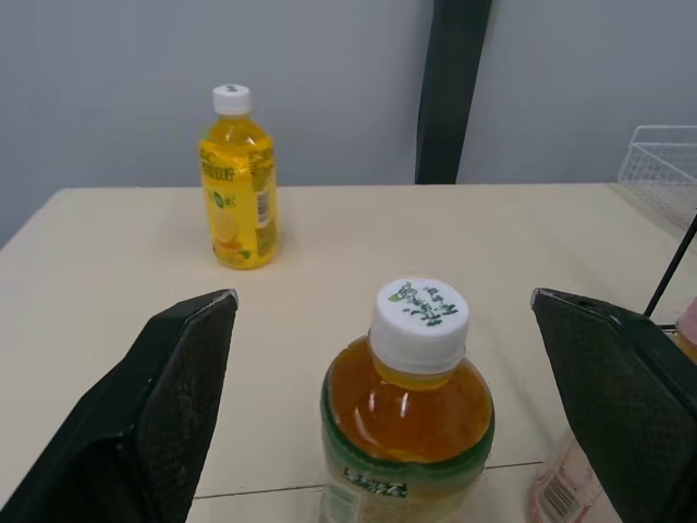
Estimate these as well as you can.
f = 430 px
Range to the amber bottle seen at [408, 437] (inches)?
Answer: 5.3
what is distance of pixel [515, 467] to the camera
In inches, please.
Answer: 9.8
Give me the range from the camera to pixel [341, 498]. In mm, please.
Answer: 157
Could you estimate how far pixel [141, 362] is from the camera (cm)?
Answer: 6.6
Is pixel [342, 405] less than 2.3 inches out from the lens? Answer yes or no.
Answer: no
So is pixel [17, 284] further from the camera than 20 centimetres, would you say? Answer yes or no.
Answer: yes
